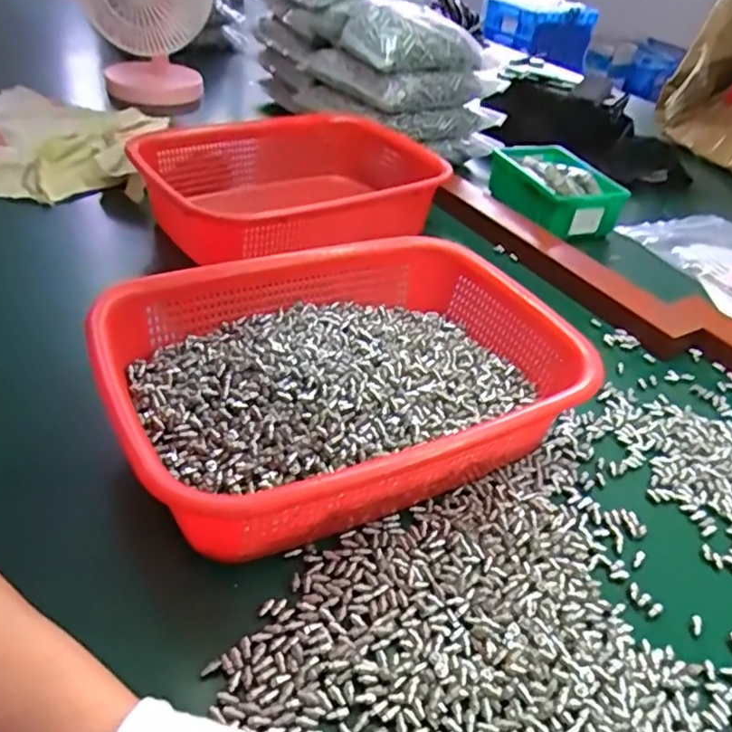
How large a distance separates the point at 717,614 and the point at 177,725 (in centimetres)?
28.3

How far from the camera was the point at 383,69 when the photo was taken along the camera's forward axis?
2.287 ft

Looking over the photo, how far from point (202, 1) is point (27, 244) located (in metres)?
0.48

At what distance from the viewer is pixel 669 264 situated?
0.67 meters

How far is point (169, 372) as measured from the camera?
1.283 ft

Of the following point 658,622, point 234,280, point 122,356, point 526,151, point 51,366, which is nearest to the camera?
point 658,622

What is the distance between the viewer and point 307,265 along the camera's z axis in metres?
0.46

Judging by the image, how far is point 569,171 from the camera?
71.8cm

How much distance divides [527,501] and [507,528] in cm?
2.8

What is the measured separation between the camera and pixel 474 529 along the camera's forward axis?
360 millimetres

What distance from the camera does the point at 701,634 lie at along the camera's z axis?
32.8 centimetres

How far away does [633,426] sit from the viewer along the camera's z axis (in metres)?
0.45

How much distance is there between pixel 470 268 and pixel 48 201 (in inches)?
16.79

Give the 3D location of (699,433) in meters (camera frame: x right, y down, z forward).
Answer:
(0.238, 0.048, 0.446)

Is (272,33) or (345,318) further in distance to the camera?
(272,33)

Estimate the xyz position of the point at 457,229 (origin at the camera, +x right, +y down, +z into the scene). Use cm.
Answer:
(9.7, -14.5, 66.3)

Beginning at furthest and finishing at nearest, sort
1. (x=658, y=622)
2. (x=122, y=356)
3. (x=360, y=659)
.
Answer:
1. (x=122, y=356)
2. (x=658, y=622)
3. (x=360, y=659)

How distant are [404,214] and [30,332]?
0.56 m

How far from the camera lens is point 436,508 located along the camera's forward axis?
372 mm

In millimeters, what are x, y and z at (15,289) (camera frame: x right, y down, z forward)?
(-438, -95, 780)

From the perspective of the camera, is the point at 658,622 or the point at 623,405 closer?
the point at 658,622

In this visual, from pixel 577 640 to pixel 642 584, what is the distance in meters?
0.06

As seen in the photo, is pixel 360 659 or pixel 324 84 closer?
pixel 360 659
